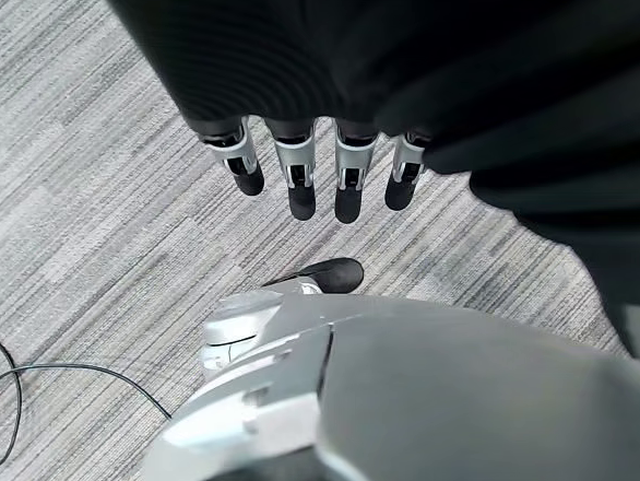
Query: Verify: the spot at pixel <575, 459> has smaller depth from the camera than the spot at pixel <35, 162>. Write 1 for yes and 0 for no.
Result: 1
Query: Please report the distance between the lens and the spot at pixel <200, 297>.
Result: 21.9 in.
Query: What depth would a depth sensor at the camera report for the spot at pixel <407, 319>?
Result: 5.8 in.
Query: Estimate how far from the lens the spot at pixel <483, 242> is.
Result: 22.0 in.
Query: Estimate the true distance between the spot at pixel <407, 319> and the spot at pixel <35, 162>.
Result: 26.9 in.
